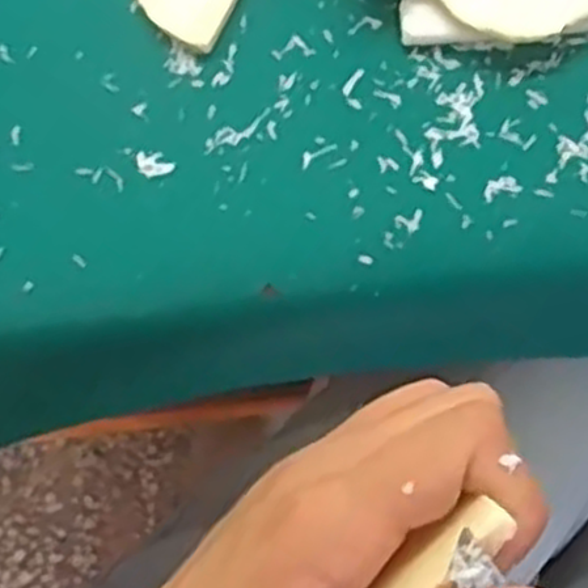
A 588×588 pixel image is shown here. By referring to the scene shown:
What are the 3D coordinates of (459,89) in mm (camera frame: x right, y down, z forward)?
(59, -73, 336)

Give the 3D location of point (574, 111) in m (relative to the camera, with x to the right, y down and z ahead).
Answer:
(0.099, -0.064, 0.329)

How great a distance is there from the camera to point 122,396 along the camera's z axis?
0.379 metres

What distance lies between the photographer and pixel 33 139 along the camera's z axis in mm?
352

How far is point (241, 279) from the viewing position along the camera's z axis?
1.086 ft

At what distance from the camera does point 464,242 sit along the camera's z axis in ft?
1.059

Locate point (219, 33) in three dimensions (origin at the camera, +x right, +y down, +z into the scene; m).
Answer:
(-0.027, -0.096, 0.350)

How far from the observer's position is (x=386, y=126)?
13.23 inches

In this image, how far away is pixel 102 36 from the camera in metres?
0.358

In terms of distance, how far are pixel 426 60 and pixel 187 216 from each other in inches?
4.02

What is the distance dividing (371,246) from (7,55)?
154 millimetres

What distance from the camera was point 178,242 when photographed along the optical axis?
33.6cm

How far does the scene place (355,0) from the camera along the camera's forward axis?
350 mm

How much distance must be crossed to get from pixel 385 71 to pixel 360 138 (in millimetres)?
28

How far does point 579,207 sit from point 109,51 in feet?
0.587

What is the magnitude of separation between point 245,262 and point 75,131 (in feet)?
0.262

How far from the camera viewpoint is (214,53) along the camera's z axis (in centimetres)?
35.1

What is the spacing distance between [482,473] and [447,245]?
0.137 m
